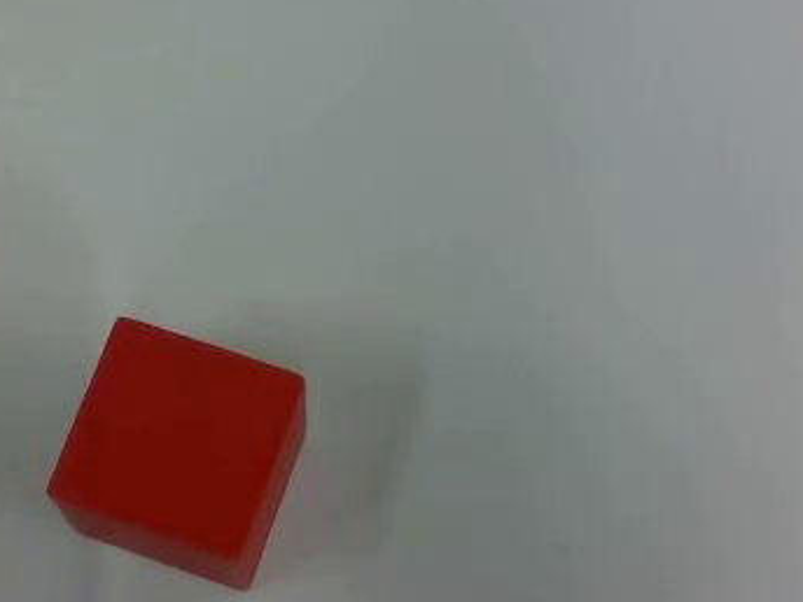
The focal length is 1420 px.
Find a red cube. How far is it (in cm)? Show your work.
Location: (187, 437)
Edges: (142, 555), (216, 348)
Span in the image = sqrt((216 - 142)^2 + (555 - 348)^2) = 220 px
Real span ≈ 5.7 cm
Distance from the camera = focal length * real span / span in the image = 1420 * 5.7 / 220 = 36.8 cm
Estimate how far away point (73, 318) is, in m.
0.402
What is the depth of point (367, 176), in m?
0.412
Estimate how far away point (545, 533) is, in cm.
37.4
